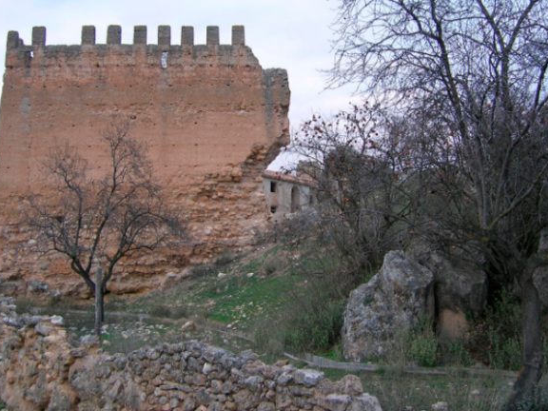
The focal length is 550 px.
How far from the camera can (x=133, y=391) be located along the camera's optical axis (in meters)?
5.54

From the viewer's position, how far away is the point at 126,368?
5.75m

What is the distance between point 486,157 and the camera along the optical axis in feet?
18.8

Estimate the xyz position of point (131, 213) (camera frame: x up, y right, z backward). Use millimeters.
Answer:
(-177, -3102, -12071)

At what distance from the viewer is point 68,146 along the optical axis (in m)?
15.5

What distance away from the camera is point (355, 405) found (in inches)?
157

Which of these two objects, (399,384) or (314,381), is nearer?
(314,381)

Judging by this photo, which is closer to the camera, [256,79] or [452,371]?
[452,371]

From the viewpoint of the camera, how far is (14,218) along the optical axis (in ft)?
52.0

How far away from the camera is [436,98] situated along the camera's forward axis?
19.4ft

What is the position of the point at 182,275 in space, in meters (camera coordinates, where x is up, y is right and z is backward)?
(-1.93, -2.53, -15.21)

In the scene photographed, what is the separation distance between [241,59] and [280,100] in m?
1.58

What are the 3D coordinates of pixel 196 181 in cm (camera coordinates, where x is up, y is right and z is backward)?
(67, -215, -1529)

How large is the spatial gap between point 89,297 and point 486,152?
41.4ft

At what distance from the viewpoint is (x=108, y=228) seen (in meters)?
15.4

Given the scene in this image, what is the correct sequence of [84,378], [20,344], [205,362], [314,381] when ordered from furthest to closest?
1. [20,344]
2. [84,378]
3. [205,362]
4. [314,381]

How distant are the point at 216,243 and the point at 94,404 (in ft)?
31.3

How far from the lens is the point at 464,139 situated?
222 inches

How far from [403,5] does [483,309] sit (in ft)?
13.0

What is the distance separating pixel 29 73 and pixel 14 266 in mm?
5517

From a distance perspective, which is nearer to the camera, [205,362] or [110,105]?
[205,362]

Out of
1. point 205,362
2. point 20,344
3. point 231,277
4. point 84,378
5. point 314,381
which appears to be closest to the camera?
point 314,381

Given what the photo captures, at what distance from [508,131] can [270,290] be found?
7.01 meters
